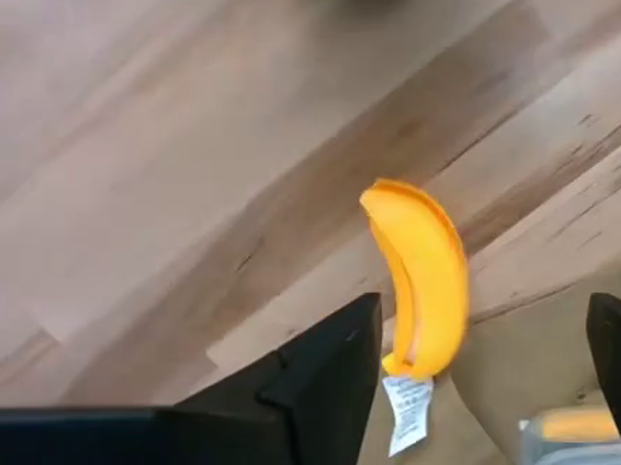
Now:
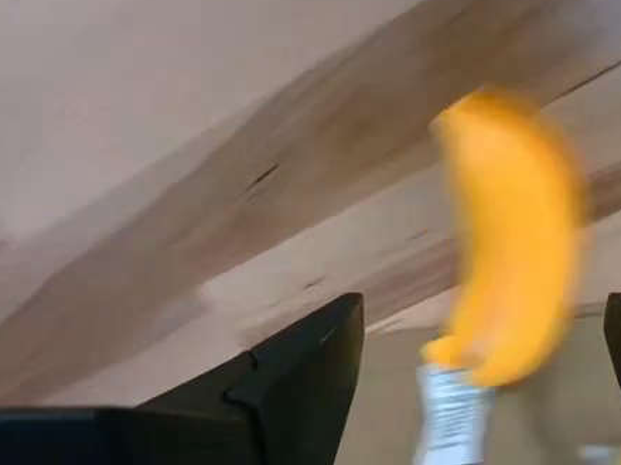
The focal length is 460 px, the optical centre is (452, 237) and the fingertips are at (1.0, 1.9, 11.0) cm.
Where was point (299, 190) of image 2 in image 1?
[273, 265]
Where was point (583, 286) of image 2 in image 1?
[478, 300]
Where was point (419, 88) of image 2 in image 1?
[346, 182]
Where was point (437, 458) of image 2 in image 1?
[402, 443]
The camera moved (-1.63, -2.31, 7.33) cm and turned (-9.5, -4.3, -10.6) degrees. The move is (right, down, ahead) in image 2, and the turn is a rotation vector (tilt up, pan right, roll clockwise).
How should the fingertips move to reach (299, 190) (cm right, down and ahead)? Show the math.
Match in image 1: (273, 265)
Lens distortion: small
Corrected for the turn = (273, 265) rotated by (9.5, 4.3, 10.6) degrees = (315, 159)
Shift in y = 159 - 190 = -31 px
Pixels from centre = 159 - 237 = -78 px
Depth = (focal length · move down - pixels from centre · move ahead) / shift = (460 · (-2.31) - (-78) · 7.33) / (-31) = (-1062.6 - (-571.74)) / (-31) = -490.86 / (-31) = 15.8 cm
Right of the camera = (x - centre x) · depth / focal length = (299 - 452) · 15.8 / 460 = -5.3 cm
Down from the camera = (y - centre y) · depth / focal length = (190 - 237) · 15.8 / 460 = -1.6 cm
Offset = (right, down, depth) - fingertips = (-5.3, -1.6, 15.8) - (1.0, 1.9, 11.0) = (-6.3, -3.5, 4.8) cm
Is that point where the fingertips would close? no
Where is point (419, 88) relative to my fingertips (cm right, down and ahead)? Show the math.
Match in image 1: (346, 182)
Lens distortion: small, but the shift is too small to rely on once the turn is undone
Depth ≈ 14.6 cm
Right of the camera = (x - centre x) · depth / focal length = (419 - 452) · 14.6 / 460 = -1.0 cm
Down from the camera = (y - centre y) · depth / focal length = (88 - 237) · 14.6 / 460 = -4.7 cm
Offset = (right, down, depth) - fingertips = (-1.0, -4.7, 14.6) - (1.0, 1.9, 11.0) = (-2.0, -6.6, 3.6) cm
Is that point where the fingertips would close? no
